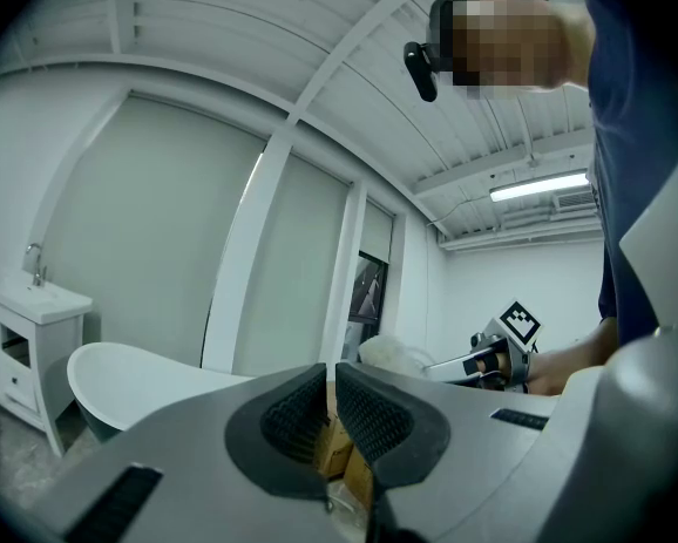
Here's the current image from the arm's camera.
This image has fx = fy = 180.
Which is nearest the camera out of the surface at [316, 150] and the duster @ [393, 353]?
the duster @ [393, 353]
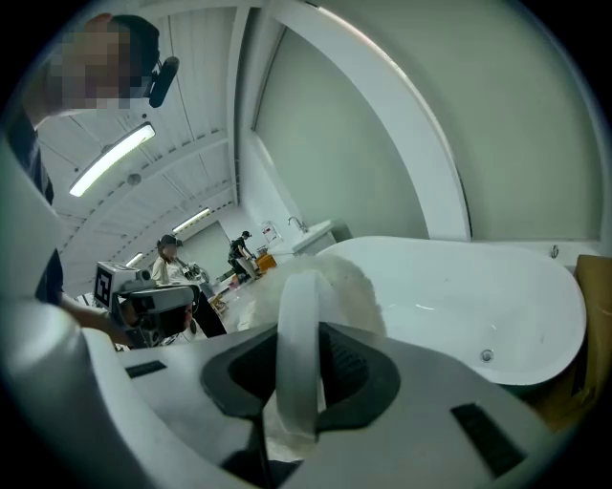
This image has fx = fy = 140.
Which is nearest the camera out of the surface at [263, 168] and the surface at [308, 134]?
the surface at [308, 134]
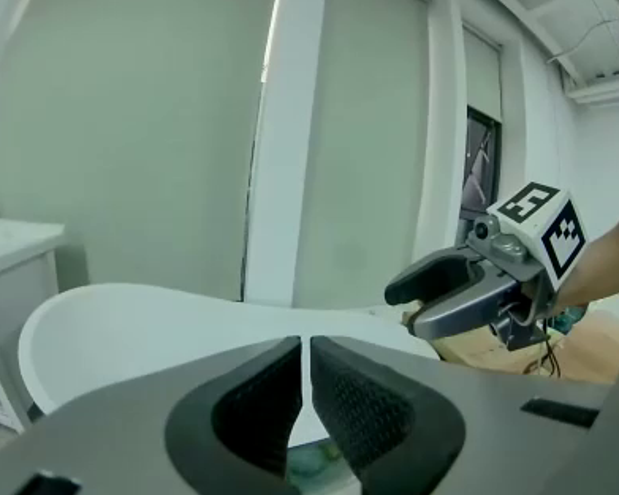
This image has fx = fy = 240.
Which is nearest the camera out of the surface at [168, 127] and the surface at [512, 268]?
the surface at [512, 268]
